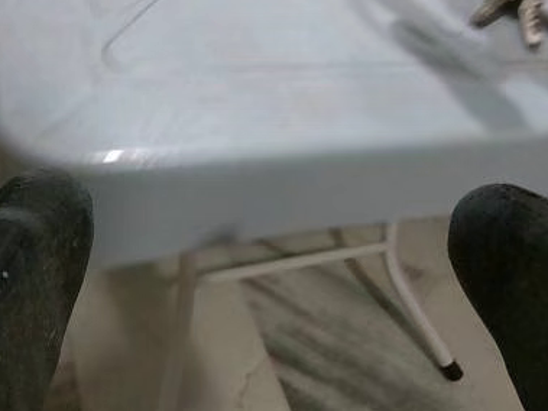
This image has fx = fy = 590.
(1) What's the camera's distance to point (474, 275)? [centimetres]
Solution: About 9.9 centimetres.
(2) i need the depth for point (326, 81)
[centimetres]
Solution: About 20.2 centimetres.
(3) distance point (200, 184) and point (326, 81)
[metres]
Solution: About 0.063 metres.
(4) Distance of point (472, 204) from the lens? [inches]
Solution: About 4.1 inches.
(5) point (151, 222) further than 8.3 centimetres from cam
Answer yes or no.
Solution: Yes.
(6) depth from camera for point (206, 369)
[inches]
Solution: About 35.2 inches.
